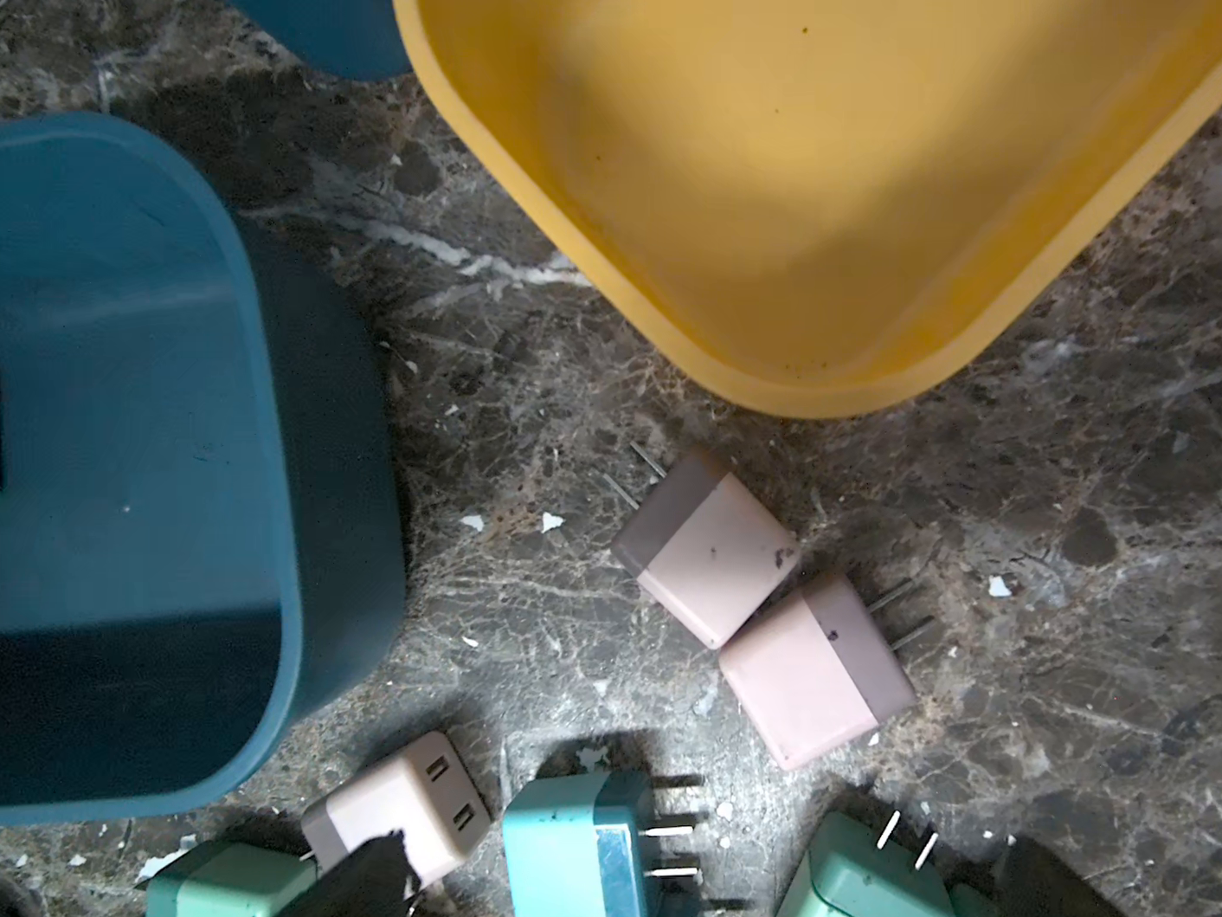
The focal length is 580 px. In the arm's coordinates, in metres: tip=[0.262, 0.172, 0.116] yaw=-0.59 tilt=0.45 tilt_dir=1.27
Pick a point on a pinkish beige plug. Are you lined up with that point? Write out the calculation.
Pinkish beige plug: pixel (810, 668)
Going straight down, the gripper lands at: (734, 701)
Gap right in the picture: about 0.022 m
Gap up in the picture: about 0.011 m
Picture right, in the arm's axes = (cos(yaw), sin(yaw)) = (cos(-0.59), sin(-0.59)) = (0.831, -0.556)
Picture up, in the arm's axes = (-sin(yaw), cos(yaw)) = (0.556, 0.831)
Move = gap right * picture right + gap up * picture up = 0.022 * (0.831, -0.556) + 0.011 * (0.556, 0.831) = (0.024, -0.003) m
Target = tip + move = (0.262, 0.172) + (0.024, -0.003) = (0.286, 0.169) m
Length of the move = sqrt(0.024^2 + (-0.003)^2) = 0.024 m
Lined up (within 0.02 m)? 0.024 >= 0.02, so no
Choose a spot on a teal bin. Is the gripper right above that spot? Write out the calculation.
Teal bin: pixel (124, 615)
Going straight down, the gripper lands at: (734, 701)
Gap right in the picture: about -0.231 m
Gap up in the picture: about 0.015 m
Picture right, in the arm's axes = (cos(yaw), sin(yaw)) = (cos(-0.59), sin(-0.59)) = (0.831, -0.556)
Picture up, in the arm's axes = (-sin(yaw), cos(yaw)) = (0.556, 0.831)
Move = gap right * picture right + gap up * picture up = -0.231 * (0.831, -0.556) + 0.015 * (0.556, 0.831) = (-0.184, 0.141) m
Target = tip + move = (0.262, 0.172) + (-0.184, 0.141) = (0.078, 0.313) m
Length of the move = sqrt((-0.184)^2 + 0.141^2) = 0.232 m
Lined up (within 0.02 m)? 0.232 >= 0.02, so no
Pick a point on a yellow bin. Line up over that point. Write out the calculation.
Yellow bin: pixel (821, 182)
Going straight down, the gripper lands at: (734, 701)
Gap right in the picture: about 0.025 m
Gap up in the picture: about 0.149 m
Picture right, in the arm's axes = (cos(yaw), sin(yaw)) = (cos(-0.59), sin(-0.59)) = (0.831, -0.556)
Picture up, in the arm's axes = (-sin(yaw), cos(yaw)) = (0.556, 0.831)
Move = gap right * picture right + gap up * picture up = 0.025 * (0.831, -0.556) + 0.149 * (0.556, 0.831) = (0.104, 0.110) m
Target = tip + move = (0.262, 0.172) + (0.104, 0.110) = (0.366, 0.282) m
Length of the move = sqrt(0.104^2 + 0.110^2) = 0.151 m
Lined up before the move (within 0.02 m)? 0.151 >= 0.02, so no
